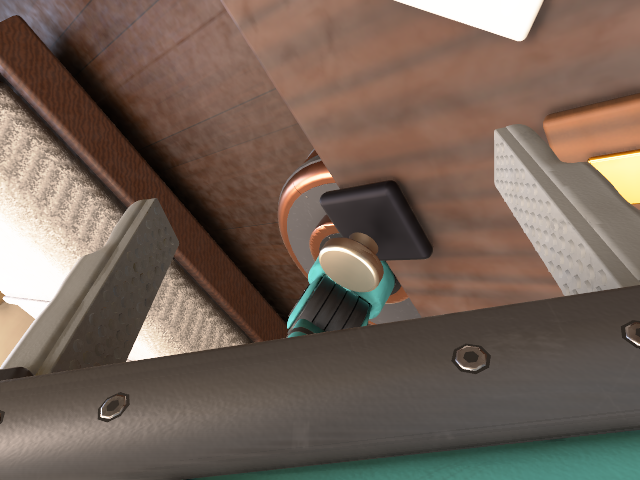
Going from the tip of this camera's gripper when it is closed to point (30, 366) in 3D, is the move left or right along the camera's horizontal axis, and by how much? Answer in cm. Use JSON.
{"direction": "left", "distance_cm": 6.2}

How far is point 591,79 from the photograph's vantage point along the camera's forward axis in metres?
0.263

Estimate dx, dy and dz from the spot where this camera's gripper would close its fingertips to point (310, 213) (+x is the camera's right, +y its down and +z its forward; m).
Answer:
(-0.023, -0.045, 0.891)

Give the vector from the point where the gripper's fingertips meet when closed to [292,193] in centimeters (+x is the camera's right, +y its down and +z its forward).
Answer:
(-6.3, -8.9, 87.4)

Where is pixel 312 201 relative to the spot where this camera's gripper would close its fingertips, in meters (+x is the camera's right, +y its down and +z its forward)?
(-0.018, -0.069, 0.856)

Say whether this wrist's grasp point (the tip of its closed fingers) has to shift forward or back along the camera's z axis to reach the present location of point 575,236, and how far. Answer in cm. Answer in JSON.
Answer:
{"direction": "back", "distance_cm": 5.8}

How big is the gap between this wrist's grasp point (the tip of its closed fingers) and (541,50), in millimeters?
195

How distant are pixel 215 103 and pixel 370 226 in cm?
134.7

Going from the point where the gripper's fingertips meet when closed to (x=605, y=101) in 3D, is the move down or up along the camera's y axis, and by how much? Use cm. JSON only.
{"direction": "up", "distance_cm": 6.4}

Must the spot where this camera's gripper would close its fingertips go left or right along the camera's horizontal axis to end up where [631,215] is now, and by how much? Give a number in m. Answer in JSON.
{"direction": "right", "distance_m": 0.062}

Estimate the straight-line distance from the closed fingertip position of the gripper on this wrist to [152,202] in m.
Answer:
0.057

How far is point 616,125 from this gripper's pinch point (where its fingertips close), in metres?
0.209

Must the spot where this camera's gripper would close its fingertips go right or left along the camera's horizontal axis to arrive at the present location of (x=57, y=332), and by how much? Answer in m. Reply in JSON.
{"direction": "left", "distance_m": 0.061}

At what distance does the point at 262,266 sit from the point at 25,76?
126.9 centimetres

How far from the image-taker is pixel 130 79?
69.21 inches

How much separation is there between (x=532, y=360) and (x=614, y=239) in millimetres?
46

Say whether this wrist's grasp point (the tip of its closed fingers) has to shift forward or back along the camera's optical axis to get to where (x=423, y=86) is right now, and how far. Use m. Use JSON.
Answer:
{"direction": "forward", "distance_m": 0.166}

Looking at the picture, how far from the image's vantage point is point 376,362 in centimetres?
6.1

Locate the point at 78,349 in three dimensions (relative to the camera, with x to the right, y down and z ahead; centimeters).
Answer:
(-5.5, 2.5, 10.3)

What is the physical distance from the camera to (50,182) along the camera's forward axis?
5.458ft
